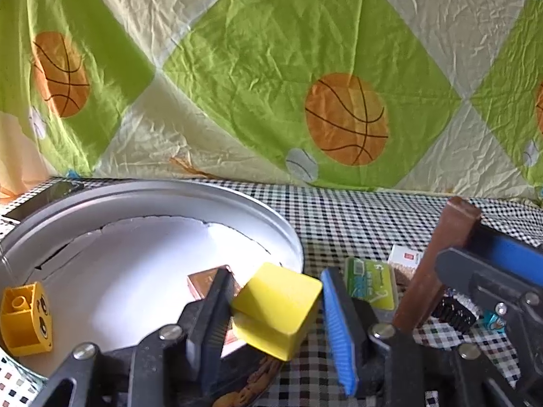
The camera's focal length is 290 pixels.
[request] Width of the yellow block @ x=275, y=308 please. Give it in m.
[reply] 0.030
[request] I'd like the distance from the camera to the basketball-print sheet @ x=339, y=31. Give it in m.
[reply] 0.393
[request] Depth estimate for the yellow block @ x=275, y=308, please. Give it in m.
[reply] 0.104
